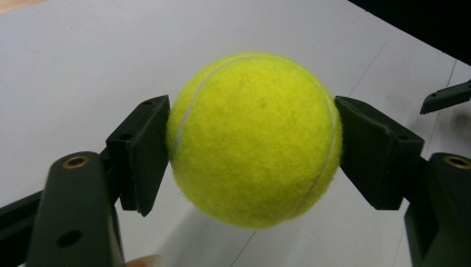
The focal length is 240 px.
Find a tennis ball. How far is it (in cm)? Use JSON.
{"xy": [253, 130], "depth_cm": 7.1}
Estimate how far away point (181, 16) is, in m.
0.281
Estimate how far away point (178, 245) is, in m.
0.154
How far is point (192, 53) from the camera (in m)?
0.250
